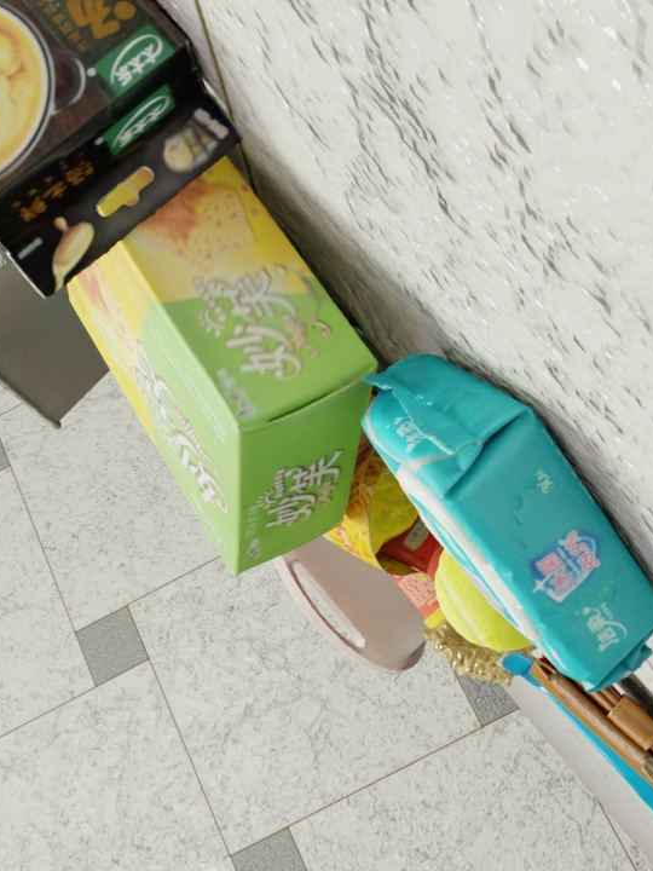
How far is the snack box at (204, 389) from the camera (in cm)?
55.1
